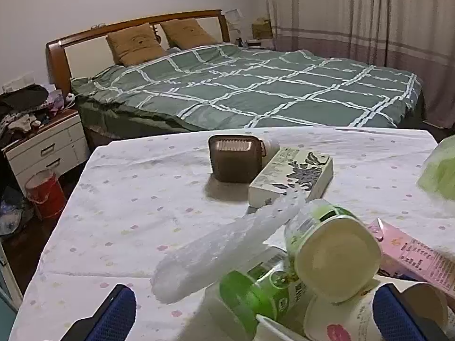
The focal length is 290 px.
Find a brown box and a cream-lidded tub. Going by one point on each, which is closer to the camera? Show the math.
Brown box: at (233, 157), depth ≈ 36.9 cm
Cream-lidded tub: at (335, 257), depth ≈ 16.5 cm
Compare the depths: 16.5 < 36.9
Closer: cream-lidded tub
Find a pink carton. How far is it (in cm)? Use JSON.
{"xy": [427, 266], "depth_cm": 20.7}
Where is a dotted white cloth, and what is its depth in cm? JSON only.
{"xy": [121, 219], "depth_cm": 34.9}
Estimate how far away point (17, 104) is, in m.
1.312
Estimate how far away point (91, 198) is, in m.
0.387
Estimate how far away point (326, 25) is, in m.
2.708
